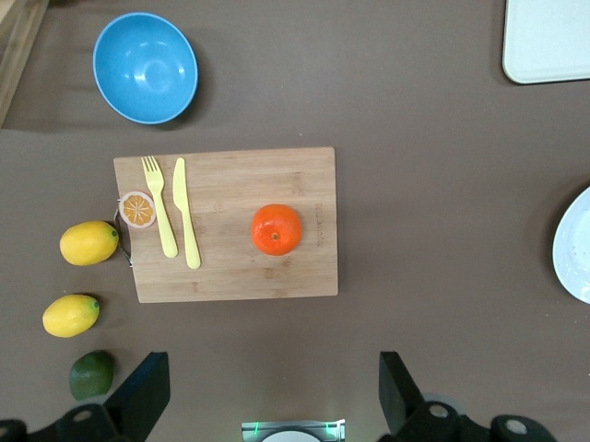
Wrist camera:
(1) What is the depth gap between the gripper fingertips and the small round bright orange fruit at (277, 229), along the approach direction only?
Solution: 336 millimetres from the fingertips.
